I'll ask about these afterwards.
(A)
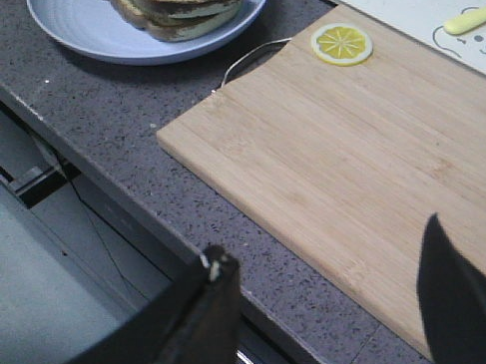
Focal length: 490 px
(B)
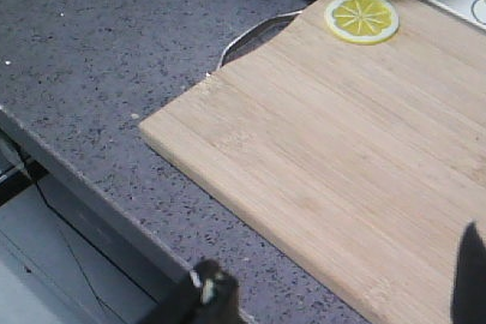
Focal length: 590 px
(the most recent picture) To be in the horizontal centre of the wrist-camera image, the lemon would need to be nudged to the left.
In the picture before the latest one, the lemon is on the right.
